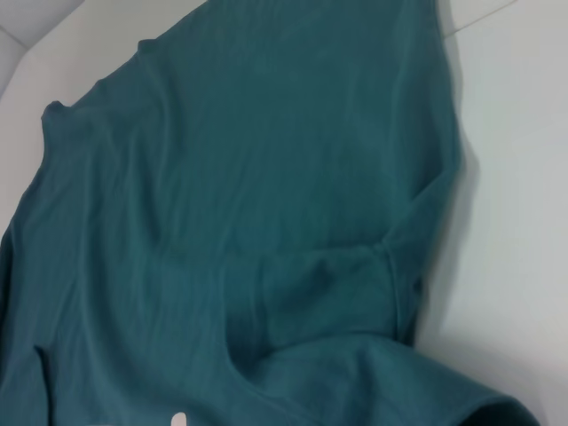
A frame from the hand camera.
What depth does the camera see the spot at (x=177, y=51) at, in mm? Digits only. 566
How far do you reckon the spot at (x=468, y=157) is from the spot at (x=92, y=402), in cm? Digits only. 28.0
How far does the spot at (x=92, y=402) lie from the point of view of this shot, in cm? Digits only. 35.7
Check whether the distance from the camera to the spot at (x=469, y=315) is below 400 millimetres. yep
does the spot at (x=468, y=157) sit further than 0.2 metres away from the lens yep
